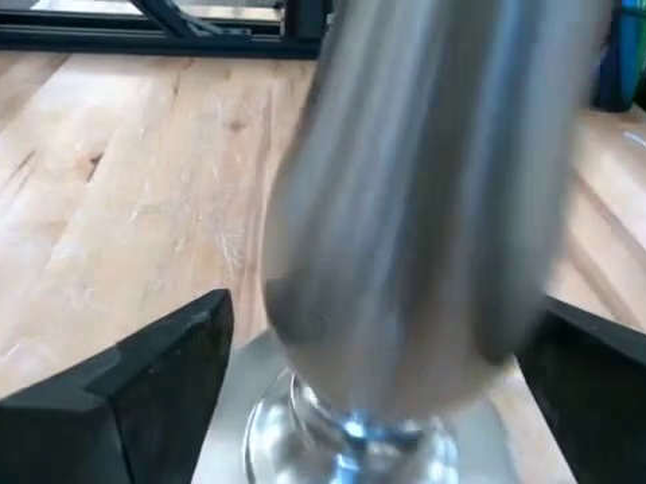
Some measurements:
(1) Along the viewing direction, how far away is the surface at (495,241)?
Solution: 2.8 in
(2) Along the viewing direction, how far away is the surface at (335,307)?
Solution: 3.2 in
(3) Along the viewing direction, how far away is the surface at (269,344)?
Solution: 8.7 in
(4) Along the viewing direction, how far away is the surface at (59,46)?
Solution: 18.5 in
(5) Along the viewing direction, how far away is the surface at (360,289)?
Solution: 3.1 in
